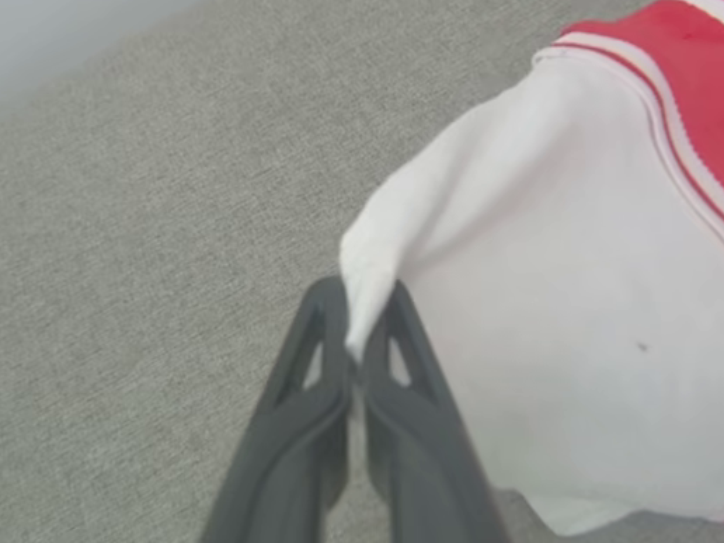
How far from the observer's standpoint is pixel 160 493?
22.9 centimetres

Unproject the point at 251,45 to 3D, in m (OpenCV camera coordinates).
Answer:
(-0.054, -0.110, 0.331)

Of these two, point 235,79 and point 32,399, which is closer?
point 32,399

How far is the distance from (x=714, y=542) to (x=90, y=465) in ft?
0.65

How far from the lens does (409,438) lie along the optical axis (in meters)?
0.07

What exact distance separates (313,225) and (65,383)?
4.26 inches

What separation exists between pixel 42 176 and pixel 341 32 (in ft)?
0.50

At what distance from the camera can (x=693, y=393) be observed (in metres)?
0.15

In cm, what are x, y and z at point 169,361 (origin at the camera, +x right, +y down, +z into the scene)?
(-6.9, 3.2, 25.0)

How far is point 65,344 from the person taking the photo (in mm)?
265

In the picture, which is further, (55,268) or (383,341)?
(55,268)

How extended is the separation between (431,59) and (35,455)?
0.717ft

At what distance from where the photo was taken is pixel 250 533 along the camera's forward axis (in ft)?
0.21

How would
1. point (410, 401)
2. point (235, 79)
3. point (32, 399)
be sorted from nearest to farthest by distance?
point (410, 401), point (32, 399), point (235, 79)

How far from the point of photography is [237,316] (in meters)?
0.25

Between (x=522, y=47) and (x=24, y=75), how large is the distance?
0.40 metres

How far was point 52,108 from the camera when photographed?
0.35 meters

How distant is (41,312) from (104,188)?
6.0 cm

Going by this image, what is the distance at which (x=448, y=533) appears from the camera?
0.212 ft

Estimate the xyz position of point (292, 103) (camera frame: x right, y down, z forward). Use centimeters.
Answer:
(-3.1, -7.4, 30.0)

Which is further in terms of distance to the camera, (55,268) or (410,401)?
(55,268)

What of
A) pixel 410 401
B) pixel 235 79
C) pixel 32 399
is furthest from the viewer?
pixel 235 79

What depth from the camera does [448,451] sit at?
0.07 meters
